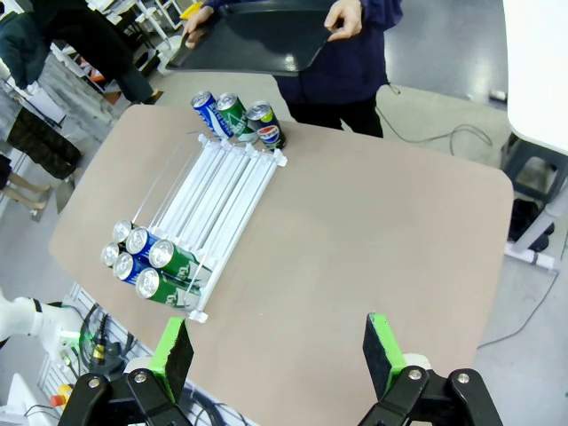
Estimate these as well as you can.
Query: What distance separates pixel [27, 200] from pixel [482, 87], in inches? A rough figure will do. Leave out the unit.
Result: 148
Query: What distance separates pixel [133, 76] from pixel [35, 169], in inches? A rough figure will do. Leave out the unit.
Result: 79
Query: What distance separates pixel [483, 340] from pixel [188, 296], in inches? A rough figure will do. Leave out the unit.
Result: 49
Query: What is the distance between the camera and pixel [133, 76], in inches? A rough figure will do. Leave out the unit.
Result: 86
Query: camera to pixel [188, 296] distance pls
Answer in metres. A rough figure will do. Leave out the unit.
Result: 0.57
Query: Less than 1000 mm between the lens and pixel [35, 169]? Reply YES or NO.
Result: NO.
